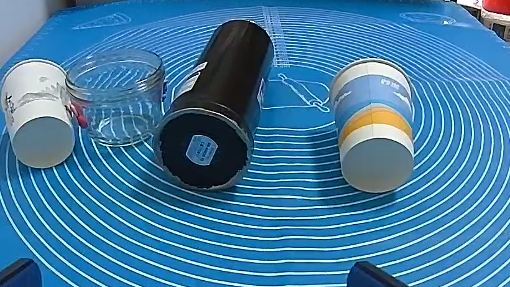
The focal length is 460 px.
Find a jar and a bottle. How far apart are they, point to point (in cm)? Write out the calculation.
Jar: at (116, 96), depth ≈ 37.9 cm
Bottle: at (221, 109), depth ≈ 30.9 cm
Gap across the image ≈ 8.5 cm
Depth gap = 37.9 − 30.9 = 7.0 cm
Total distance = √(gap across the image² + depth gap²) = √(8.5² + 7.0²) = 11.0 cm
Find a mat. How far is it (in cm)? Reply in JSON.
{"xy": [476, 146], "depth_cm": 35.8}
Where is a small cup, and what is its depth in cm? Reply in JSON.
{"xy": [37, 115], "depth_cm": 34.8}
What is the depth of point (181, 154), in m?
0.327
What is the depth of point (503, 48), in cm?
53.5
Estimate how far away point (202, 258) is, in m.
0.286
